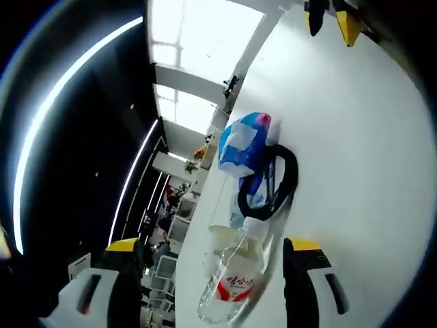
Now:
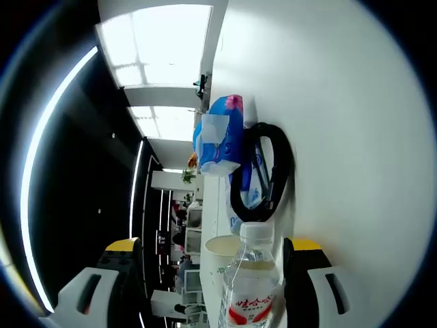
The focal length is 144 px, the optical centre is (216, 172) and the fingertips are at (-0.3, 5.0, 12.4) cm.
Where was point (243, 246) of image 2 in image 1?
[243, 234]
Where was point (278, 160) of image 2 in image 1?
[286, 178]
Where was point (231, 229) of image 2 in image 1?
[230, 223]
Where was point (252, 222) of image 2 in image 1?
[254, 219]
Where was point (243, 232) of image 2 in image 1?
[246, 224]
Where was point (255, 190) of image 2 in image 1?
[260, 195]
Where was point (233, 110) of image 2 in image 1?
[261, 126]
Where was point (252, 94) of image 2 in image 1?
[280, 117]
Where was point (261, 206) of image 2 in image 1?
[264, 208]
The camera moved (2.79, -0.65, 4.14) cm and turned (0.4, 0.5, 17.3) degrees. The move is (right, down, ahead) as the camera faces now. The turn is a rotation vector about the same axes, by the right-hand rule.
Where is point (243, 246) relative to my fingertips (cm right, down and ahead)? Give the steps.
Same point in image 1: (243, 234)
Lens distortion: too large to triangulate
Estimated depth ≈ 13.1 cm
Right of the camera ≈ 2.7 cm
Down from the camera ≈ 7.5 cm
Offset = (right, down, depth) − fingertips = (2.7, 7.5, 13.1) − (-0.3, 5.0, 12.4) = (3.0, 2.5, 0.7) cm
Between the fingers? no
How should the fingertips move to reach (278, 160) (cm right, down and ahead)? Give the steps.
Same point in image 1: (286, 178)
Lens distortion: small
Without the rotation = (286, 178) rotated by (-0.4, -0.5, -17.3) degrees = (283, 158)
Disparity in x = 283 − 278 = 5 px, too small to triangulate
Estimated depth ≈ 13.6 cm
Right of the camera ≈ 6.2 cm
Down from the camera ≈ -1.2 cm
Offset = (right, down, depth) − fingertips = (6.2, -1.2, 13.6) − (-0.3, 5.0, 12.4) = (6.5, -6.2, 1.2) cm
Between the fingers? no
